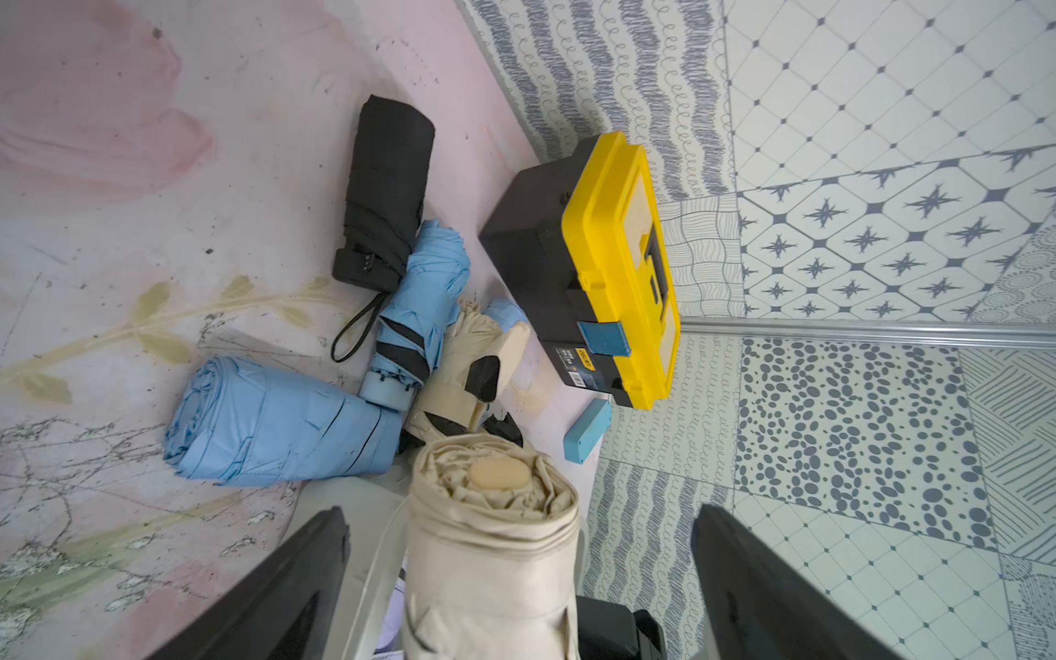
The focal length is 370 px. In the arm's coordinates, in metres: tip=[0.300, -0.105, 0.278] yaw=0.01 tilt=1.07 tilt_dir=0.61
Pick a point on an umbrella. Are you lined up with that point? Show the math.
Umbrella: at (491, 560)
Spot straight below the gripper: (207, 426)
Gap right in the picture: about 0.014 m
Gap up in the picture: about -0.019 m
Picture right, in the arm's axes = (cos(yaw), sin(yaw)) = (cos(0.01), sin(0.01)) = (1.000, 0.010)
Picture up, in the arm's axes = (-sin(yaw), cos(yaw)) = (-0.010, 1.000)
Move = gap right * picture right + gap up * picture up = 0.014 * (1.000, 0.010) + (-0.019) * (-0.010, 1.000) = (0.014, -0.019) m
New position = tip + move = (0.300, -0.105) + (0.014, -0.019) = (0.314, -0.124) m
Distance to move = sqrt(0.014^2 + (-0.019)^2) = 0.024 m
Lined up (within 0.02 m)? 0.024 >= 0.02, so no
